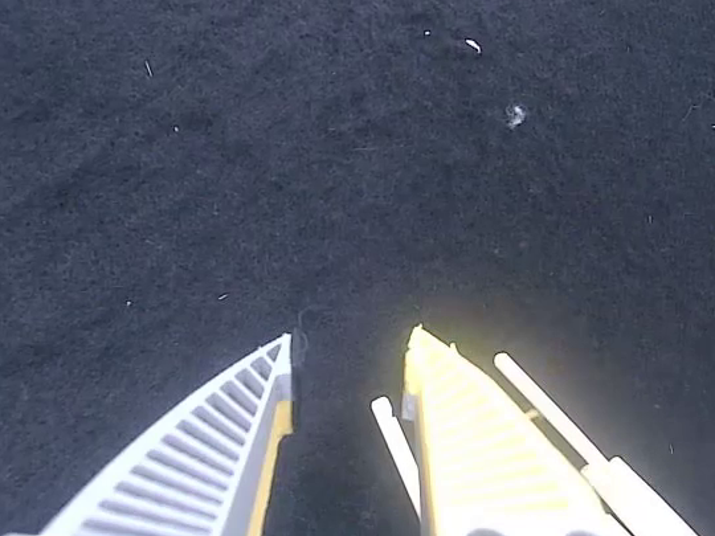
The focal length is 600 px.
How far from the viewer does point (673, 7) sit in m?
0.275

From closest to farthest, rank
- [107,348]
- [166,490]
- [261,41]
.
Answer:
[166,490]
[107,348]
[261,41]

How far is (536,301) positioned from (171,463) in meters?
0.151

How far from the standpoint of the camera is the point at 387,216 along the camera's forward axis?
0.676ft

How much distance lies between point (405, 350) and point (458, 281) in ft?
0.105

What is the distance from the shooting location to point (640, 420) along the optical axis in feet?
0.694

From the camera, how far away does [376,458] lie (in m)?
0.183

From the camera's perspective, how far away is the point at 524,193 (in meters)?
0.224

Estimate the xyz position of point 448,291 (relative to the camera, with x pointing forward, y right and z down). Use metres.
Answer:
(0.205, 0.031, 0.008)

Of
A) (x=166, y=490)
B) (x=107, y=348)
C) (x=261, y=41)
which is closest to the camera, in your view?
(x=166, y=490)

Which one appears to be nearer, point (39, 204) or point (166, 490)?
point (166, 490)

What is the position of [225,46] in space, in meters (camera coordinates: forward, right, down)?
(0.206, -0.045, -0.075)

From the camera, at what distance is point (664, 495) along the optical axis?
0.206m

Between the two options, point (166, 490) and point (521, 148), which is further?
point (521, 148)

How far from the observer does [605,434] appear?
0.206 metres

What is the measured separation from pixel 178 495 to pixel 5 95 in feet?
0.486

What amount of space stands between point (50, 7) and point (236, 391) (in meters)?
0.150

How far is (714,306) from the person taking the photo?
23.4 centimetres

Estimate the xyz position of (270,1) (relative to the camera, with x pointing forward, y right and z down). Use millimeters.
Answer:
(216, -31, -95)

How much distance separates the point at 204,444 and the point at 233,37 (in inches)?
6.02

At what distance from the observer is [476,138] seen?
22.5cm

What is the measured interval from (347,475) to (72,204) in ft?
0.374

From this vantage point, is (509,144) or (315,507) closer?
(315,507)
